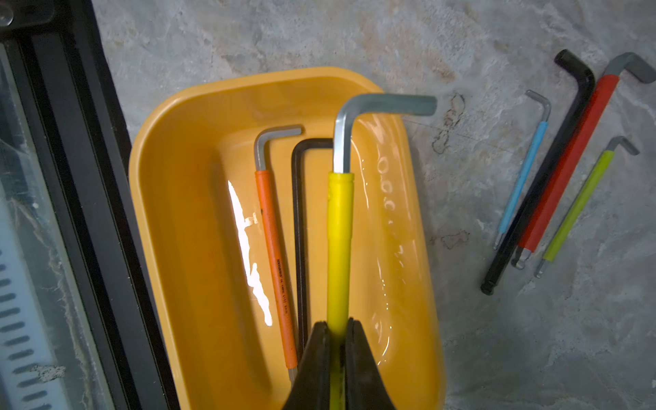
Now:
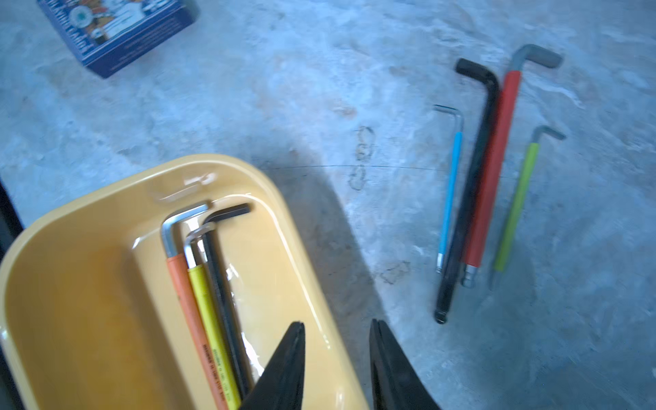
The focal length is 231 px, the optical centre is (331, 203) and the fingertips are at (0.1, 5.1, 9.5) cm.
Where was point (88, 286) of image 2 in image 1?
[188, 177]
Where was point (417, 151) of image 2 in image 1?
[500, 130]
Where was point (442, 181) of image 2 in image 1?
[516, 165]
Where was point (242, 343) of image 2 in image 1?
[307, 268]
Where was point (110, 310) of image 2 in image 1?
[201, 205]
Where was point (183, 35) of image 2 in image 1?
out of view
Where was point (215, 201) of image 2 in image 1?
[307, 128]
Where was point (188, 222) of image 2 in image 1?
[277, 143]
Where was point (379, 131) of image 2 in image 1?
[471, 101]
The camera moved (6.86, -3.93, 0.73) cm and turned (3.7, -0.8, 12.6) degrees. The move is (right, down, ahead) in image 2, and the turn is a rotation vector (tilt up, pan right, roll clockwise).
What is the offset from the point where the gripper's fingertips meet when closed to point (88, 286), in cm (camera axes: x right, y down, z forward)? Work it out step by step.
Match in image 1: (188, 177)
Lens distortion: small
Corrected for the turn = (188, 177) rotated by (-3.7, 0.8, -12.6) degrees = (192, 223)
Disparity in x = 192 - 88 = 104 px
Pixels from centre = 192 - 331 = -139 px
Depth = (focal length * move right - pixels from centre * move ahead) / disparity = (231 * 6.86 - (-139) * 0.73) / 104 = (1584.66 - (-101.47)) / 104 = 1686.13 / 104 = 16.2 cm
Right of the camera ≈ -17.2 cm
Down from the camera ≈ 5.5 cm
Offset = (right, down, depth) - fingertips = (-17.2, 5.5, 16.2) - (0.1, 5.1, 9.5) = (-17.3, 0.4, 6.7) cm
Would the fingertips close on that exact spot? no
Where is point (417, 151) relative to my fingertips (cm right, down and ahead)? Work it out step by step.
Match in image 1: (500, 130)
Lens distortion: small
Corrected for the turn = (500, 130) rotated by (-3.7, 0.8, -12.6) degrees = (483, 111)
Disparity in x = 483 - 417 = 66 px
Pixels from centre = 483 - 331 = 152 px
Depth = (focal length * move right - pixels from centre * move ahead) / disparity = (231 * 6.86 - 152 * 0.73) / 66 = (1584.66 - 110.96) / 66 = 1473.7 / 66 = 22.3 cm
Right of the camera ≈ 8.2 cm
Down from the camera ≈ -4.7 cm
Offset = (right, down, depth) - fingertips = (8.2, -4.7, 22.3) - (0.1, 5.1, 9.5) = (8.1, -9.8, 12.8) cm
Would the fingertips close on that exact spot? no
